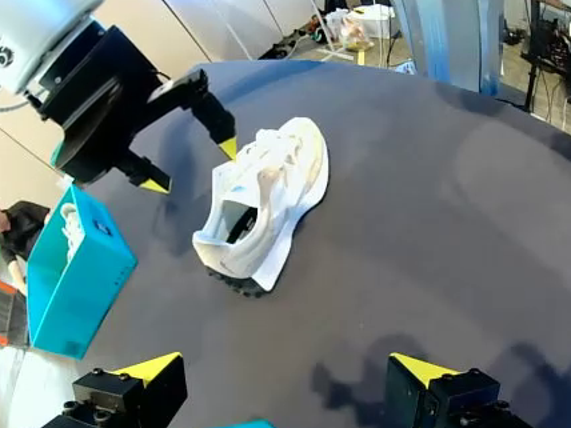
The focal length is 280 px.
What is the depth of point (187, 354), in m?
0.398
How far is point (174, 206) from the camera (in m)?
0.560
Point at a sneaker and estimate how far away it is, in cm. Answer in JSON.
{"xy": [264, 199], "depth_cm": 33.0}
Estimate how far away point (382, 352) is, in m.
0.296
